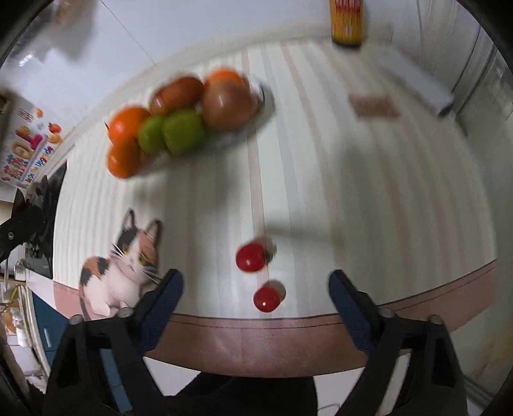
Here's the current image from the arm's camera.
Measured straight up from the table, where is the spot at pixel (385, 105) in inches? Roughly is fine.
Its height is 0 inches.

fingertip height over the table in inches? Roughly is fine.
The drop is 3 inches.

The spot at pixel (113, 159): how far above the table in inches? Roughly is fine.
Its height is 3 inches.

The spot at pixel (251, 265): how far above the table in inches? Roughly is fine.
Its height is 1 inch.

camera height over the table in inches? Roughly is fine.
The camera is at 8 inches.

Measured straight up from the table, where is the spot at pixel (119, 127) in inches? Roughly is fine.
It's 3 inches up.

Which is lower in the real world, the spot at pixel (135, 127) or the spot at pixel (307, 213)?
The spot at pixel (307, 213) is lower.

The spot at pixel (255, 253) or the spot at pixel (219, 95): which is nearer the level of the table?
It's the spot at pixel (255, 253).

